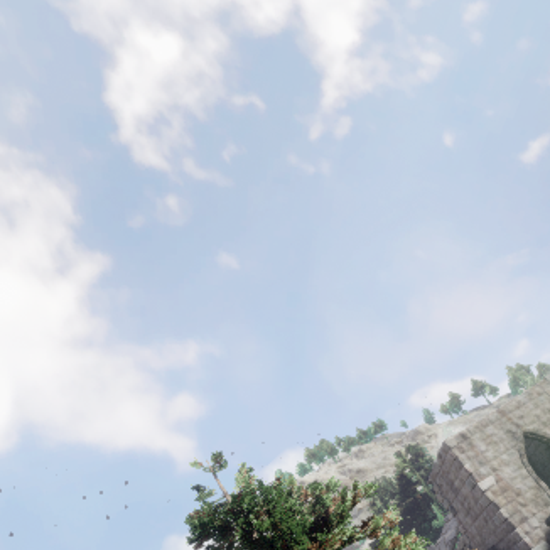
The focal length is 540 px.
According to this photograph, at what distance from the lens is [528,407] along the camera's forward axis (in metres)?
21.1

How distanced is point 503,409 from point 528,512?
14.4 feet

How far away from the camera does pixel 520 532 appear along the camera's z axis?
1762 cm

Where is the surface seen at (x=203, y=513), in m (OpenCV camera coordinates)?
(-1.29, 4.36, 9.24)

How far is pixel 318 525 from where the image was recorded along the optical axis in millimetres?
9125

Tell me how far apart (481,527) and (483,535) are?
1.73 feet

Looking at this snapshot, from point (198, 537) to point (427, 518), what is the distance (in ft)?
165

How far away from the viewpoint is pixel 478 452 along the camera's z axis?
19.9 meters

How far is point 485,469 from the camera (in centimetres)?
1944

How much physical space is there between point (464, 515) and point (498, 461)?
3.54m

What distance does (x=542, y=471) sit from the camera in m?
24.4

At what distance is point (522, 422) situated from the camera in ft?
67.8

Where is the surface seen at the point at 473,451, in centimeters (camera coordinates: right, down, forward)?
(795, 711, 2000)

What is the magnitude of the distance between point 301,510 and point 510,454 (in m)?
14.3

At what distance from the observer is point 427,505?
51.9 meters

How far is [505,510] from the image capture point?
1827 centimetres

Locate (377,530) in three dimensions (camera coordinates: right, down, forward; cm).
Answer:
(189, 474, 910)
